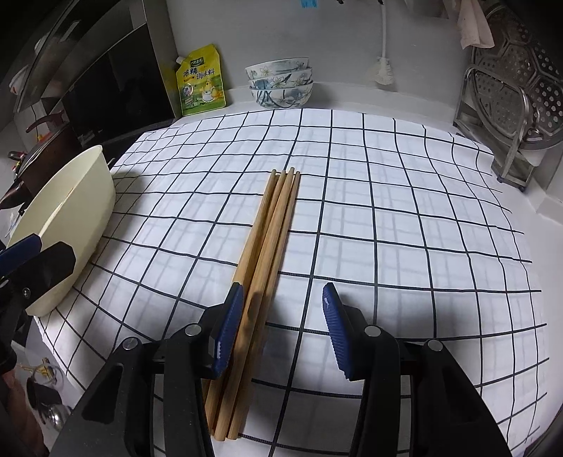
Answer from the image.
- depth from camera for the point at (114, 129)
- 18.1 inches.
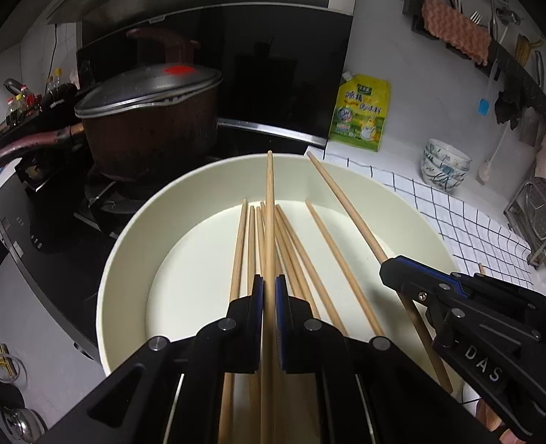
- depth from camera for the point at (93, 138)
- 6.7 inches.
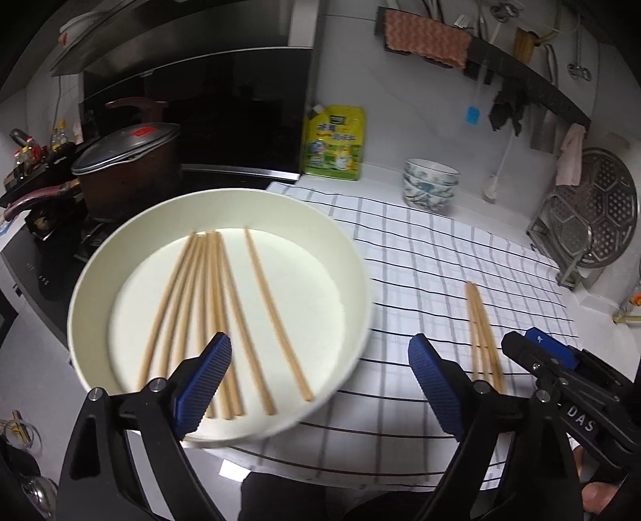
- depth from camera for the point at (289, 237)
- 12.3 inches.
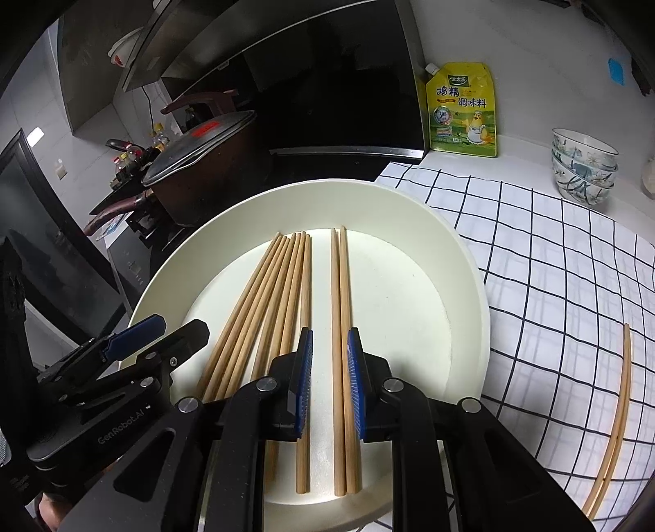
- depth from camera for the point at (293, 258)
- 9.8 inches.
